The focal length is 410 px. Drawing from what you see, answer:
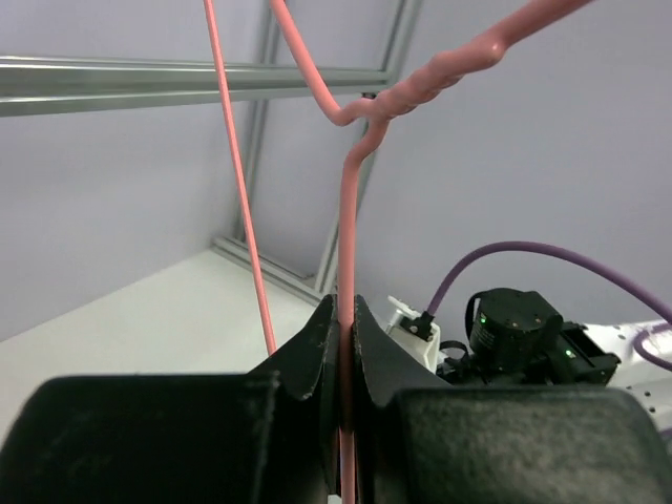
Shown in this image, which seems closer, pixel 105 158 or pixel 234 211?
pixel 105 158

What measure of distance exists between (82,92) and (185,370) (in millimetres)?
533

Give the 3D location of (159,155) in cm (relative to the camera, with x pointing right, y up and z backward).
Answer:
(-34.3, 18.2, -76.6)

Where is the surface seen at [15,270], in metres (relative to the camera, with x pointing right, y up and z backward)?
(-0.502, -0.027, -0.624)

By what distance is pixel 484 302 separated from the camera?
0.36 metres

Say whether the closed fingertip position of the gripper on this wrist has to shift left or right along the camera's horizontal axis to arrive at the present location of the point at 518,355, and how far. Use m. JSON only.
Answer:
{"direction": "right", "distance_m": 0.150}

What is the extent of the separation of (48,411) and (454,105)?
0.77 metres

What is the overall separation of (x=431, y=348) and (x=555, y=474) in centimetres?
32.8

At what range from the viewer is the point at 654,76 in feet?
1.91

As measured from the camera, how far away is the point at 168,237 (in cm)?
88.3

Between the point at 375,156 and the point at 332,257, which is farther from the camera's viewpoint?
the point at 332,257

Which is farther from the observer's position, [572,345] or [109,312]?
[109,312]

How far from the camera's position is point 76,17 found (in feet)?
1.70

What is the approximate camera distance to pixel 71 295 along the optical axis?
28.78 inches

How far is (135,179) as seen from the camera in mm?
743

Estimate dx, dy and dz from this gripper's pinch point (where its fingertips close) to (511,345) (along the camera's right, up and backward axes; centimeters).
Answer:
(14.3, -5.9, -19.5)

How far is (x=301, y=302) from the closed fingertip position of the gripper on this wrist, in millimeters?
801

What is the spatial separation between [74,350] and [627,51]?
0.97 m

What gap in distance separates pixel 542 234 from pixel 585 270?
94 millimetres

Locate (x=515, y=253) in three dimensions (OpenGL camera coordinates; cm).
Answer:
(32.1, -0.2, -75.6)

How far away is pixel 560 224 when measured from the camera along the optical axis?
2.313 ft

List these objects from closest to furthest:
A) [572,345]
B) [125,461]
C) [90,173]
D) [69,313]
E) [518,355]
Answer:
[125,461]
[518,355]
[572,345]
[90,173]
[69,313]

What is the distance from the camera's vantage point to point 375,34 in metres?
0.74

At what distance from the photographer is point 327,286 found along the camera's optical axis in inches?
35.90

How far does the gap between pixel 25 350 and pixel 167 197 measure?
0.36 meters

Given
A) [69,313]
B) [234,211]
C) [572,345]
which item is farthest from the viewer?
[234,211]

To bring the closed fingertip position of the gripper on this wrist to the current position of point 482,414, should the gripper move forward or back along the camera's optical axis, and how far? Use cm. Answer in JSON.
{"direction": "back", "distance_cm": 11.7}
